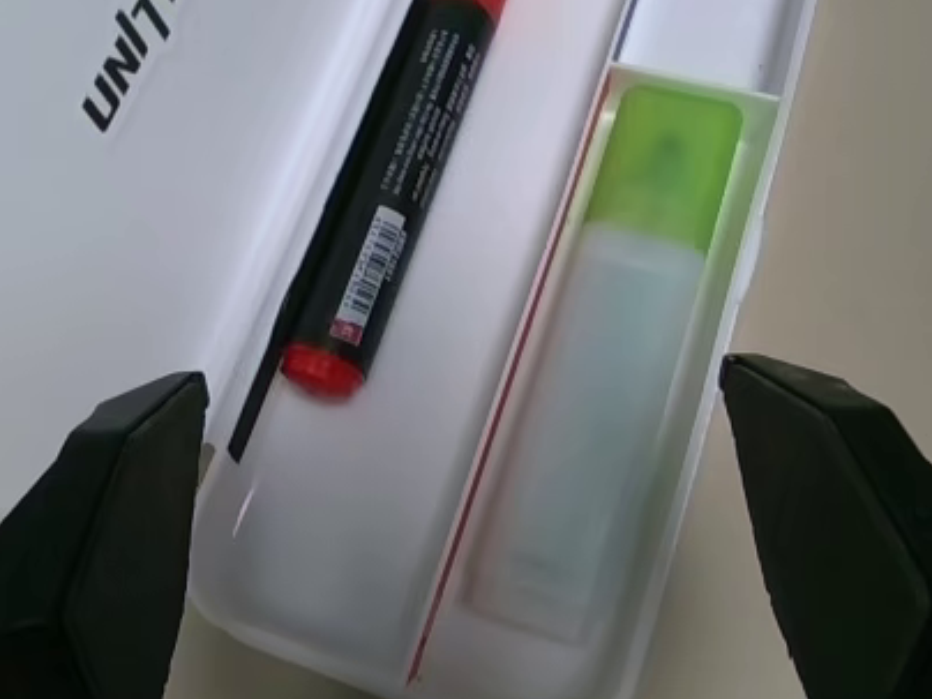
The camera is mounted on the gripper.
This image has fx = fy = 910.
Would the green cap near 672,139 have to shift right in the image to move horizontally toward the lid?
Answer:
no
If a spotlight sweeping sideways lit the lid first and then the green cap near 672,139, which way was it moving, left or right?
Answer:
right
